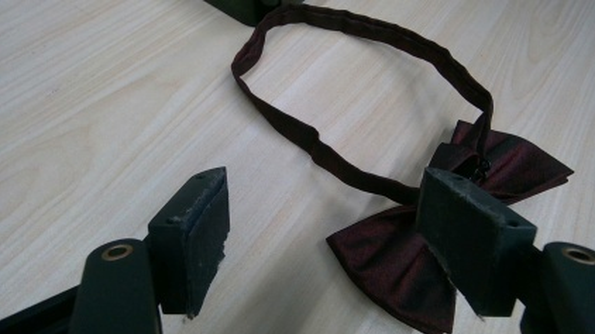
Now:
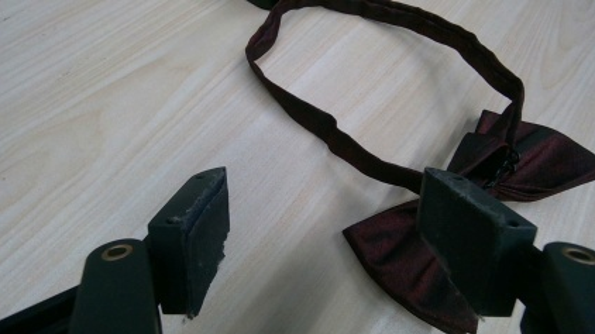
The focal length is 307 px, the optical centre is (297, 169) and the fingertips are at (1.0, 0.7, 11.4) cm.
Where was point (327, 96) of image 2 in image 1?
[310, 109]
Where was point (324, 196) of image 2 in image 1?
[309, 206]
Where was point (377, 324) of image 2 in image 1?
[360, 328]
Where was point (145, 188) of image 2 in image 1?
[135, 200]
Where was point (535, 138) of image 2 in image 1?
[504, 147]
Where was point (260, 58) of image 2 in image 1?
[245, 74]
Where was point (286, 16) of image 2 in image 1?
[271, 32]
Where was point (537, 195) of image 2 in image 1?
[508, 200]
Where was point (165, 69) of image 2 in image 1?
[154, 85]
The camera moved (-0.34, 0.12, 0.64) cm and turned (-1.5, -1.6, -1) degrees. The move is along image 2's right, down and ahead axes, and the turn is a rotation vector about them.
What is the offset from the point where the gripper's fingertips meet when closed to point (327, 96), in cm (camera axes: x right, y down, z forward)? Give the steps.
Same point in image 1: (310, 109)
Lens distortion: small
With the camera's turn undone = (310, 109) rotated by (1.5, 1.6, 1) degrees = (320, 101)
Disparity in x = 320 − 327 = -7 px, too small to triangulate
Depth by eye ≈ 17.3 cm
Right of the camera = (x − centre x) × depth / focal length = (327 − 297) × 17.3 / 307 = 1.7 cm
Down from the camera = (y − centre y) × depth / focal length = (96 − 169) × 17.3 / 307 = -4.1 cm
From the fingertips = (right, down, depth) − fingertips = (1.7, -4.1, 17.3) − (1.0, 0.7, 11.4) = (0.7, -4.8, 5.9) cm
Between the fingers? no
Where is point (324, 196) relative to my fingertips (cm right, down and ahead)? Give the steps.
Same point in image 1: (309, 206)
Lens distortion: small
With the camera's turn undone = (309, 206) rotated by (1.5, 1.6, 1) degrees = (317, 198)
Disparity in x = 317 − 324 = -7 px, too small to triangulate
Depth by eye ≈ 14.8 cm
Right of the camera = (x − centre x) × depth / focal length = (324 − 297) × 14.8 / 307 = 1.3 cm
Down from the camera = (y − centre y) × depth / focal length = (196 − 169) × 14.8 / 307 = 1.3 cm
From the fingertips = (right, down, depth) − fingertips = (1.3, 1.3, 14.8) − (1.0, 0.7, 11.4) = (0.3, 0.6, 3.4) cm
Between the fingers? no
